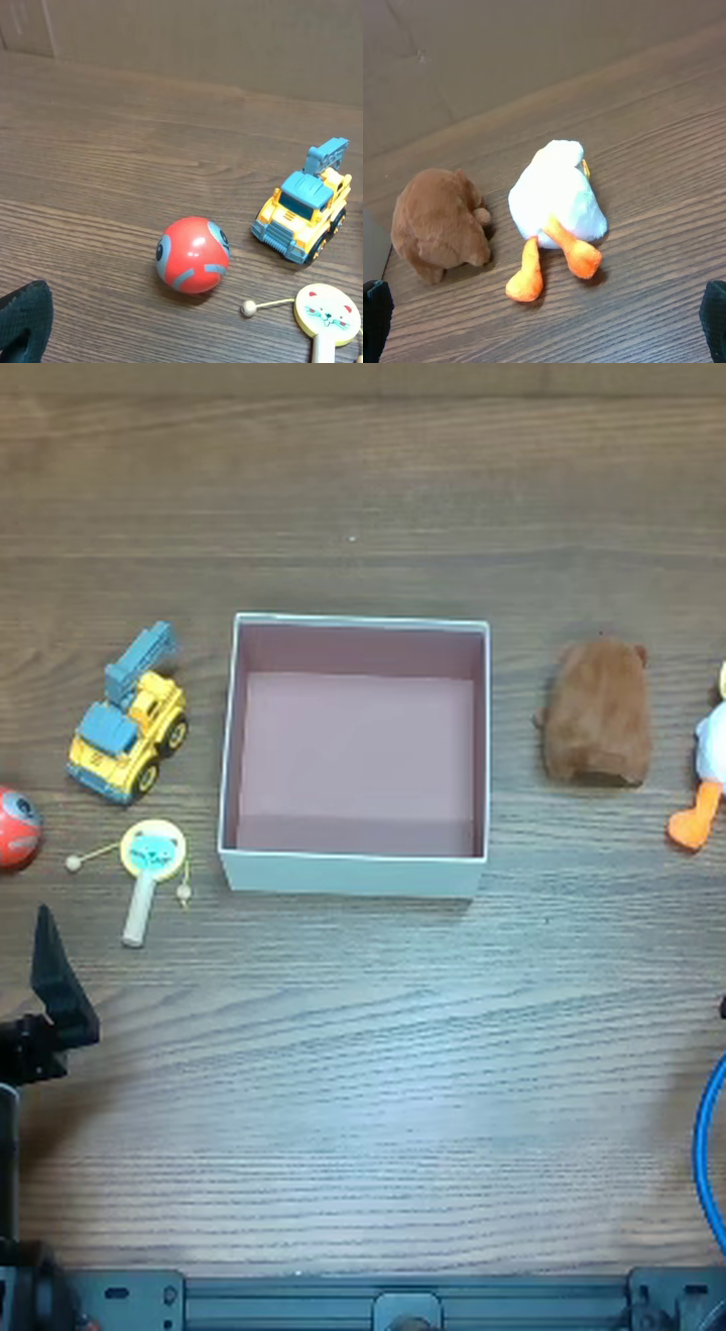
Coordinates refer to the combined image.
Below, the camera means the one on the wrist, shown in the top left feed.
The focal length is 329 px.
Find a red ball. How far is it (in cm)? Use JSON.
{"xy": [191, 255], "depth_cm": 23.5}
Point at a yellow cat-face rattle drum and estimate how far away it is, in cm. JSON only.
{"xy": [327, 313], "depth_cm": 25.5}
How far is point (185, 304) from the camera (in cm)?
26.1
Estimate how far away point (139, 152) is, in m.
0.420
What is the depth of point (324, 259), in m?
0.309
